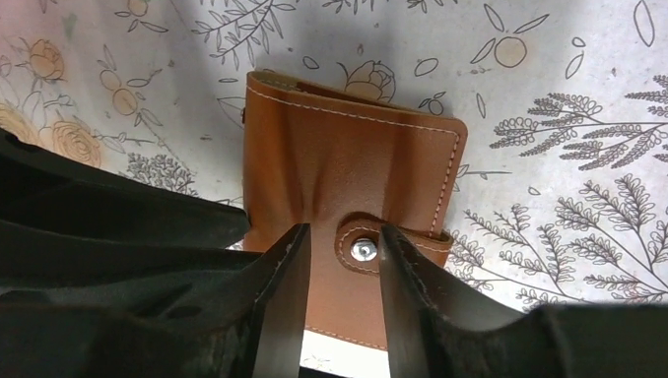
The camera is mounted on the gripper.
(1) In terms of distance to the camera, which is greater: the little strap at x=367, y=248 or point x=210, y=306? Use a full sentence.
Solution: Looking at the little strap at x=367, y=248 and point x=210, y=306, the one further back is the little strap at x=367, y=248.
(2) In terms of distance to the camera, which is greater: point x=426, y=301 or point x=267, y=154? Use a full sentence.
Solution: Looking at point x=426, y=301 and point x=267, y=154, the one further back is point x=267, y=154.
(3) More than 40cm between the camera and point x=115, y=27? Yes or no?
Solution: No.
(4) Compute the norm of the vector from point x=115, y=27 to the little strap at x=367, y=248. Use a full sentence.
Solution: Point x=115, y=27 and the little strap at x=367, y=248 are 12.9cm apart.
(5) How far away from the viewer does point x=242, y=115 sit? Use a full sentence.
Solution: Point x=242, y=115 sits 16.4cm from the camera.
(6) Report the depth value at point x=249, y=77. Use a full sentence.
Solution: Point x=249, y=77 appears at a camera distance of 14.7cm.
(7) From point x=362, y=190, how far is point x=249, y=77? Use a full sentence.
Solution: From point x=362, y=190 to point x=249, y=77 it is 5.5cm.
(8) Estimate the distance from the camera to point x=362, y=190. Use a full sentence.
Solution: The distance from the camera to point x=362, y=190 comes out to 15.1cm.
